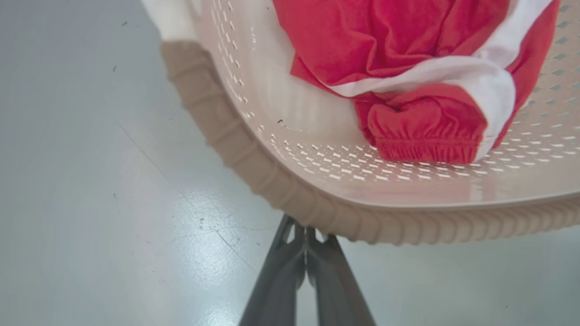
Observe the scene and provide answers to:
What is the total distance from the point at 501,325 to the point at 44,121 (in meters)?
0.534

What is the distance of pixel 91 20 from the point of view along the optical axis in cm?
20.4

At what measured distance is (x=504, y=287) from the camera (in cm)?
29.6

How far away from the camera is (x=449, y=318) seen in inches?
11.75

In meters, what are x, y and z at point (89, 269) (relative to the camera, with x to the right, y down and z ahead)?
(-0.170, 0.090, 0.229)

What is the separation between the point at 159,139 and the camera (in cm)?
22.4

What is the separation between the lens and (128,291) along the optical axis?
23.7 centimetres

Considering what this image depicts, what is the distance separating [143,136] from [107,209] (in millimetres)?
67

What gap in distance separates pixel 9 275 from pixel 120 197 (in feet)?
0.381

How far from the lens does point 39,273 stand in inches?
8.79

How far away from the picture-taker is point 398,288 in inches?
10.75

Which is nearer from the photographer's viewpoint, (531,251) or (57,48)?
(57,48)

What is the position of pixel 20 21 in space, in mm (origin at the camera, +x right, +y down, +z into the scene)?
(-188, -99, 197)

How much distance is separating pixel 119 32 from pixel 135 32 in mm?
11

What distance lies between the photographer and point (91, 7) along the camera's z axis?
20.3cm

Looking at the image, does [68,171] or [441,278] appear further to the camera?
[441,278]

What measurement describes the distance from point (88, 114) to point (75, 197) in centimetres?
6.7

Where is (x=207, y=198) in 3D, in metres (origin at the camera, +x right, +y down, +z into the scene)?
(-0.071, 0.031, 0.236)

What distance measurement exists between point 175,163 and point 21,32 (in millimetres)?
135

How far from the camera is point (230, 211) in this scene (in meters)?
0.241

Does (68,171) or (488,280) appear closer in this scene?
(68,171)
